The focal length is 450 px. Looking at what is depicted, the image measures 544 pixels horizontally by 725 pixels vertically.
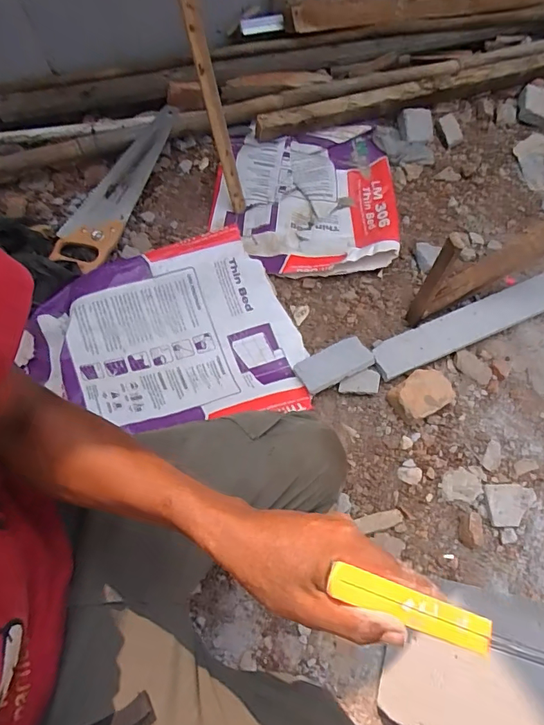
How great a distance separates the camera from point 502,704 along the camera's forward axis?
49.9cm

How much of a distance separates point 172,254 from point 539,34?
45.43 inches

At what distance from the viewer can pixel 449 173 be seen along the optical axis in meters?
1.095

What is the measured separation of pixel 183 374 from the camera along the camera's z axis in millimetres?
848

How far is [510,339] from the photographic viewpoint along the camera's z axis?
0.925 meters

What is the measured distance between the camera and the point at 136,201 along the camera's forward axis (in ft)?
3.313

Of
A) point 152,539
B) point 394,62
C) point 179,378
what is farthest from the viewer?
point 394,62

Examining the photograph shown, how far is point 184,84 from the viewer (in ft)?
3.523

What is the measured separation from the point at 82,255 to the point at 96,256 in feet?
0.088

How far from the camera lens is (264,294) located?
0.923 metres

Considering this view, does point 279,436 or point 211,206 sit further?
point 211,206

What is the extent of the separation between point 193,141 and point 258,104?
0.175m

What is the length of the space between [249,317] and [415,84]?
71.6cm

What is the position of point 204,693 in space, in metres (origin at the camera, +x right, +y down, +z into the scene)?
(-0.069, 0.335, 0.455)

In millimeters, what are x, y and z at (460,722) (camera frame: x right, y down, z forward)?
(226, 433, 540)

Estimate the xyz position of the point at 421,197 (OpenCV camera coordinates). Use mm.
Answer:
(359, -396, 1079)

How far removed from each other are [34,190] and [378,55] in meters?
0.900

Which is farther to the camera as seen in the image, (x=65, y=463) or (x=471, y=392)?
(x=471, y=392)

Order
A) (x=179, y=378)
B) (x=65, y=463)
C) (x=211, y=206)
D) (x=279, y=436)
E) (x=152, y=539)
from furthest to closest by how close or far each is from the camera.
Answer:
(x=211, y=206)
(x=179, y=378)
(x=279, y=436)
(x=152, y=539)
(x=65, y=463)

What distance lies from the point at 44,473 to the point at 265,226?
0.769 m

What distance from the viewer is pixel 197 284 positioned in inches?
35.48

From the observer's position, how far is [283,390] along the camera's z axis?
0.864m

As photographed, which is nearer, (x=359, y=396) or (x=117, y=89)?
(x=359, y=396)
